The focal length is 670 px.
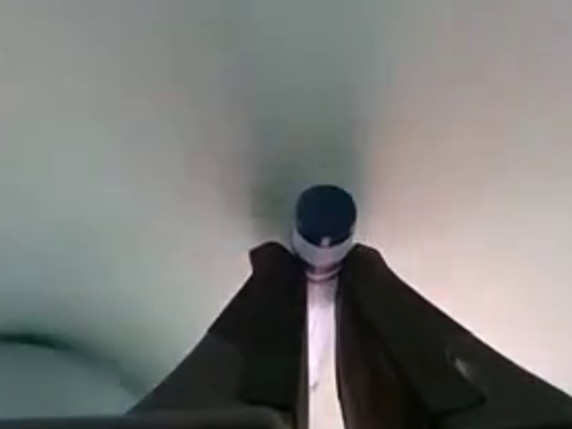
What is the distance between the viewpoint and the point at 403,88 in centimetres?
9.6

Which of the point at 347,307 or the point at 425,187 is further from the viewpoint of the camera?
the point at 425,187

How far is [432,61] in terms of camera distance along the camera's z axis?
0.301 feet

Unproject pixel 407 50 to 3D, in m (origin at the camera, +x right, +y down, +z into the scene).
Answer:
(0.016, -0.022, 0.090)

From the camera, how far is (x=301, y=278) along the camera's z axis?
0.312 feet

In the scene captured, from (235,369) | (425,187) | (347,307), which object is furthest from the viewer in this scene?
(425,187)

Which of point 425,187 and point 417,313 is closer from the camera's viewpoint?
point 417,313

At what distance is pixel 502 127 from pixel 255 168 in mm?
39

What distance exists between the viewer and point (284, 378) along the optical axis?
0.066m

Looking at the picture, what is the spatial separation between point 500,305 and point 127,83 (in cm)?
10.0

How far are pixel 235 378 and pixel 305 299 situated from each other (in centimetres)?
2.2

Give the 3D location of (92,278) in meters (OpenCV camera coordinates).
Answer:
(-0.038, 0.012, 0.132)

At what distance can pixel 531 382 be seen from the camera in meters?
0.066

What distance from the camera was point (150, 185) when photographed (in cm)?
11.0

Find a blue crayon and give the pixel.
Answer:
(324, 220)

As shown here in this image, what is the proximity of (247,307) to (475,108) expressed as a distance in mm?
47

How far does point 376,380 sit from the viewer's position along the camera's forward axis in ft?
0.253

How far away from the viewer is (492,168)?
0.376 ft
